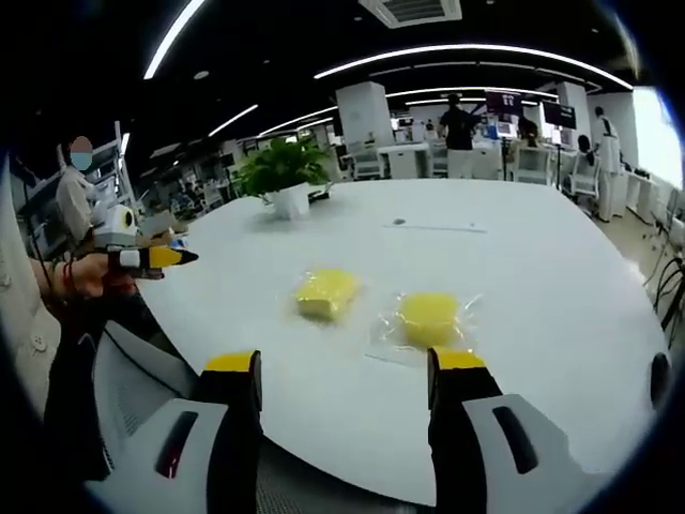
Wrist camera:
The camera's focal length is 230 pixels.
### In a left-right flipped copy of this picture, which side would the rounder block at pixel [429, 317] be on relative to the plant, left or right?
left

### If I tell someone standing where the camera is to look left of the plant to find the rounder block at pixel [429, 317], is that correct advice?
no

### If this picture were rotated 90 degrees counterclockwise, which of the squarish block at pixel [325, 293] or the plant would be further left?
the plant

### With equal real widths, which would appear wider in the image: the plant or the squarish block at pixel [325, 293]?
the squarish block

